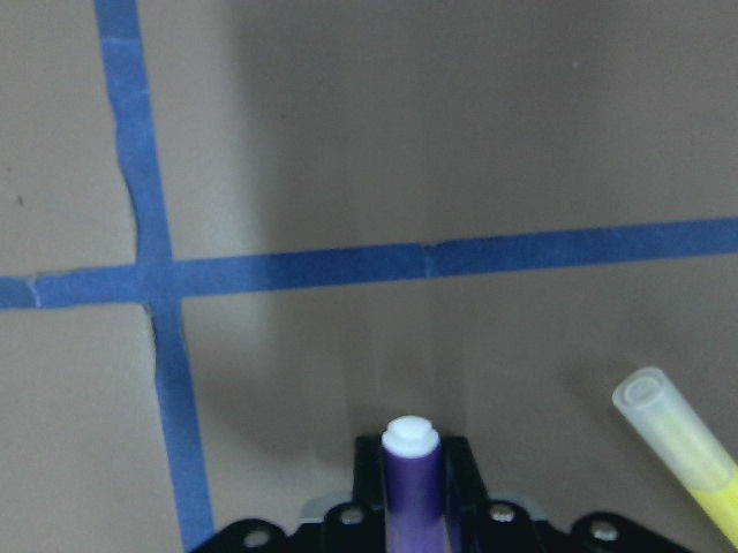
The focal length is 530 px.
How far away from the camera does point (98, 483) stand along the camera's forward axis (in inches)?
5.94

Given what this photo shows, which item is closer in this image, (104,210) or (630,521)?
(630,521)

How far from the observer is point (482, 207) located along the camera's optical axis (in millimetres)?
141

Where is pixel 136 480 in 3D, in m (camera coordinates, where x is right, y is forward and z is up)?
(-0.067, 0.151, -0.057)

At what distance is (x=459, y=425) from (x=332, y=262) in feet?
0.196

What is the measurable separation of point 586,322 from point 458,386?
40 millimetres

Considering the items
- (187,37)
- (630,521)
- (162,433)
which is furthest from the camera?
(162,433)

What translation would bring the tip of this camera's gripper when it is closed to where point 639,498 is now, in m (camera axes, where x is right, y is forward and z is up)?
(0.069, 0.001, -0.009)

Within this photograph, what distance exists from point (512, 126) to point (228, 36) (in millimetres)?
74

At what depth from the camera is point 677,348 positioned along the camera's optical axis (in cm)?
15.2

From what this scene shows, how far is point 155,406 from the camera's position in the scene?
0.482 ft

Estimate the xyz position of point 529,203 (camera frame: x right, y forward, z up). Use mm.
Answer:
(42, 141, 20)

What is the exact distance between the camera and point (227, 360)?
0.478 feet

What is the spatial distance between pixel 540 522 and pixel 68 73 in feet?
0.497

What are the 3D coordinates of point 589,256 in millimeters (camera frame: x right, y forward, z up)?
(59, 145, 6)

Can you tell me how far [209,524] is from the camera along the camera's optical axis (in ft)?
0.511

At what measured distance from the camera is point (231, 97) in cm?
13.2

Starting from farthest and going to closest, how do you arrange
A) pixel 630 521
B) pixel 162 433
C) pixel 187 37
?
pixel 162 433 > pixel 187 37 > pixel 630 521

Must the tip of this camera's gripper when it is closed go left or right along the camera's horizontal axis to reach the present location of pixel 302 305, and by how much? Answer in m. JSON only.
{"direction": "left", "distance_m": 0.031}

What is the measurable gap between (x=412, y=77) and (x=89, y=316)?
4.10 inches

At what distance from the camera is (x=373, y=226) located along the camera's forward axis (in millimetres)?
140

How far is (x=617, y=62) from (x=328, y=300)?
0.096 metres

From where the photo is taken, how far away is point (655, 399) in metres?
0.145

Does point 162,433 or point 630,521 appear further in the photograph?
point 162,433

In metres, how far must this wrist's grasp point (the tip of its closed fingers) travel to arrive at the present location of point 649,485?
0.072
